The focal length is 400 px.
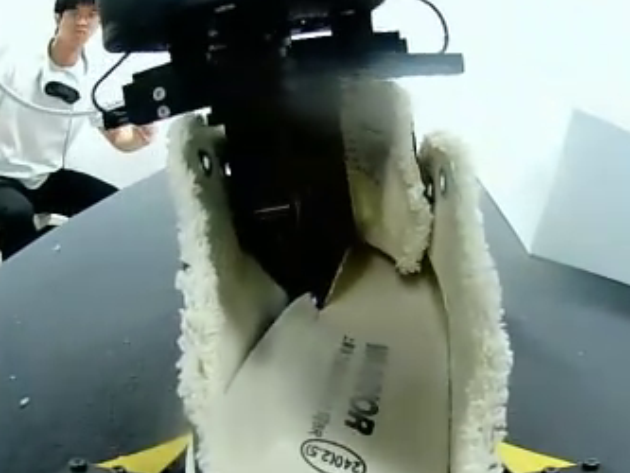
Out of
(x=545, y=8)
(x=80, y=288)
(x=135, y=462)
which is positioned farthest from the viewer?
(x=545, y=8)

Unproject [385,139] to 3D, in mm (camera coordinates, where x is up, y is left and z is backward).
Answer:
(36, -25, -142)

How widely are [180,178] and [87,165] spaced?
1.606 meters

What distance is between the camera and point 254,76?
12.4 centimetres

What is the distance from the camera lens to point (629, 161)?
26.6 cm

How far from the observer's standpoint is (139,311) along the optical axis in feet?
0.590

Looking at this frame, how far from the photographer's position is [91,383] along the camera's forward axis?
0.132 meters

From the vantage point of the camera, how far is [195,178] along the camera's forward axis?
0.123 metres

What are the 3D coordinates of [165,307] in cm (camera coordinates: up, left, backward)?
(-3.3, 7.4, -18.5)

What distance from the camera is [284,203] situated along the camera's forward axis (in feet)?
0.487

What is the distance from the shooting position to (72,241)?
0.247m

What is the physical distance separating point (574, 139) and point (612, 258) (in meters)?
0.122

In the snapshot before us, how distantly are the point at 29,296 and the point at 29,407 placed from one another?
0.089 m

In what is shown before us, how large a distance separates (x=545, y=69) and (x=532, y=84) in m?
0.073

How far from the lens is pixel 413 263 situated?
141 millimetres

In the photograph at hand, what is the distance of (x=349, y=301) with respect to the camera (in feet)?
0.466

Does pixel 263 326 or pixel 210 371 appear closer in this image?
pixel 210 371

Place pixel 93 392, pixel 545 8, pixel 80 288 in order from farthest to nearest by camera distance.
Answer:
1. pixel 545 8
2. pixel 80 288
3. pixel 93 392

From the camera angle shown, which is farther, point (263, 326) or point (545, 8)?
point (545, 8)

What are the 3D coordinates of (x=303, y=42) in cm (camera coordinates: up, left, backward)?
(6.6, 0.5, -12.5)

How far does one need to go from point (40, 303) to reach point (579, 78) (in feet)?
4.578

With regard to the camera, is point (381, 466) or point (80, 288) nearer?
point (381, 466)
